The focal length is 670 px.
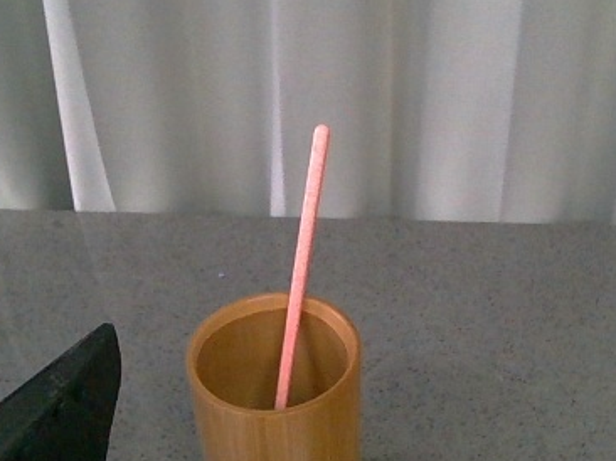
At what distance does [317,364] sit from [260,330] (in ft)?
0.117

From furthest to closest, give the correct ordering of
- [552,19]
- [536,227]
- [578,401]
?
[536,227] > [552,19] > [578,401]

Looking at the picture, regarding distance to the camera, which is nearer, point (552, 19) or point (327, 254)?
point (552, 19)

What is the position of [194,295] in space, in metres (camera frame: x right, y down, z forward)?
(-0.095, 0.054, 0.570)

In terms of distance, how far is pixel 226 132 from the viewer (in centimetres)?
65.5

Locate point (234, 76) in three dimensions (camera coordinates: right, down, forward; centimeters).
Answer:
(-6.8, -14.3, 61.8)

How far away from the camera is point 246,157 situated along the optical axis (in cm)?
66.8

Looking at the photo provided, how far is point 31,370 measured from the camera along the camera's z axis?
501mm

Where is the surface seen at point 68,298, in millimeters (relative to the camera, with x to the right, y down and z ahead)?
(-201, 57, 570)

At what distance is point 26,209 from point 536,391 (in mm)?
517

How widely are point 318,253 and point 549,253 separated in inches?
8.31

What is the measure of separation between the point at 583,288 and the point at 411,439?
0.225 metres

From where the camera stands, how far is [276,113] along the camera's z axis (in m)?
0.609

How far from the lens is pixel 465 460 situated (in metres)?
0.420

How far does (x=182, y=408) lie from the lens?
466 millimetres

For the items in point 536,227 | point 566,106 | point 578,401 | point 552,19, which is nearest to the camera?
point 578,401

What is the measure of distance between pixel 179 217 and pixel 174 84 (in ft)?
0.439

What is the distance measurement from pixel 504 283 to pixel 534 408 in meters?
0.141

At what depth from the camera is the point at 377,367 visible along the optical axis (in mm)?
492

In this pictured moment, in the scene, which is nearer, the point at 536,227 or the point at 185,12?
the point at 185,12

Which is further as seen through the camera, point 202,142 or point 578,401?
point 202,142

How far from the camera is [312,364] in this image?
36.4 cm

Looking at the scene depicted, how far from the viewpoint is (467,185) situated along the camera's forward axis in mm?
638
